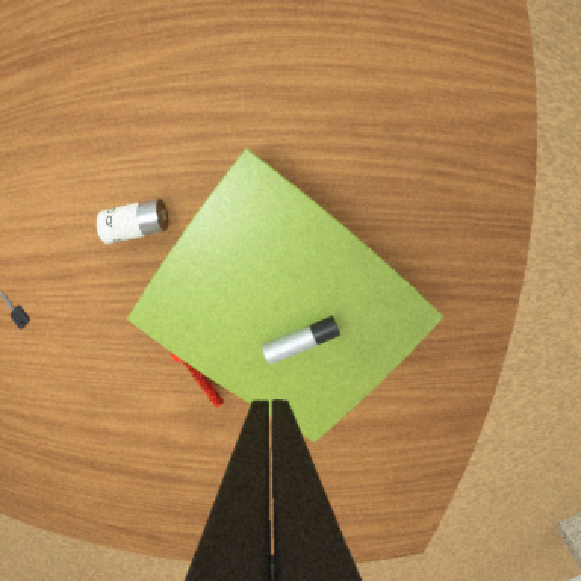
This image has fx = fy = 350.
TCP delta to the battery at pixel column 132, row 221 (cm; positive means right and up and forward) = [-9.8, +4.3, +15.0]
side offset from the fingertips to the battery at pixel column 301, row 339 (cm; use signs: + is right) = +2.0
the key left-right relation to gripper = left
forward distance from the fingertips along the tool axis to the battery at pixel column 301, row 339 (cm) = 10.8
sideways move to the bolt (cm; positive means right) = -5.7
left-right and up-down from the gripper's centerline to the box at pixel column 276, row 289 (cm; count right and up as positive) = [+0.4, +0.0]
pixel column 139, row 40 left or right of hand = left
